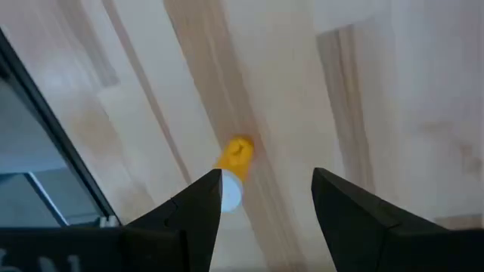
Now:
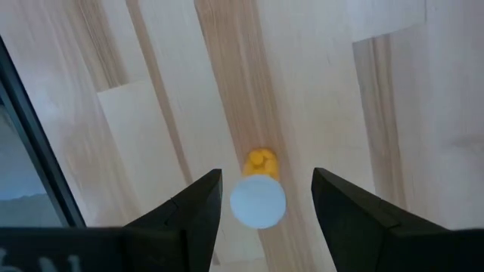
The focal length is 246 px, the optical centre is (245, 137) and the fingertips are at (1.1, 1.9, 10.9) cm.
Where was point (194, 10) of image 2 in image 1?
[167, 17]
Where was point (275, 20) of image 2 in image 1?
[241, 21]
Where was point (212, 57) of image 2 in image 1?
[187, 58]
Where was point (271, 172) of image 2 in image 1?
[247, 158]
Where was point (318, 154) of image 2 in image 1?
[290, 139]
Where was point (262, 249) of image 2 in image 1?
[248, 219]
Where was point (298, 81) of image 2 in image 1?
[266, 75]
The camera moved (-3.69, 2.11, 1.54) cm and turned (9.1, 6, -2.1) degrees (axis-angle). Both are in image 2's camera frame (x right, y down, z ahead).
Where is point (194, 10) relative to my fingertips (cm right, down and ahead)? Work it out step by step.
Match in image 1: (167, 17)
Lens distortion: small
Corrected for the turn = (167, 17) rotated by (-9.1, -6, 2.1) degrees = (147, 56)
Parallax in x = 147 - 194 = -47 px
Pixels from centre = 147 - 245 = -98 px
Depth = (focal length × move right - pixels from centre × move ahead) / parallax = (246 × (-3.69) - (-98) × 1.54) / (-47) = (-907.74 - (-150.92)) / (-47) = -756.82 / (-47) = 16.1 cm
Right of the camera = (x - centre x) × depth / focal length = (194 - 245) × 16.1 / 246 = -3.3 cm
Down from the camera = (y - centre y) × depth / focal length = (10 - 137) × 16.1 / 246 = -8.3 cm
Offset = (right, down, depth) - fingertips = (-3.3, -8.3, 16.1) - (1.1, 1.9, 10.9) = (-4.4, -10.2, 5.2) cm
Between the fingers? no
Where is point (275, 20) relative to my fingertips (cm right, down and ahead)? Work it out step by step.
Match in image 1: (241, 21)
Lens distortion: small
Corrected for the turn = (241, 21) rotated by (-9.1, -6, 2.1) degrees = (219, 65)
Parallax in x = 219 - 275 = -56 px
Pixels from centre = 219 - 245 = -26 px
Depth = (focal length × move right - pixels from centre × move ahead) / parallax = (246 × (-3.69) - (-26) × 1.54) / (-56) = (-907.74 - (-40.04)) / (-56) = -867.7 / (-56) = 15.5 cm
Right of the camera = (x - centre x) × depth / focal length = (275 - 245) × 15.5 / 246 = 1.9 cm
Down from the camera = (y - centre y) × depth / focal length = (20 - 137) × 15.5 / 246 = -7.4 cm
Offset = (right, down, depth) - fingertips = (1.9, -7.4, 15.5) - (1.1, 1.9, 10.9) = (0.8, -9.3, 4.6) cm
Between the fingers? no
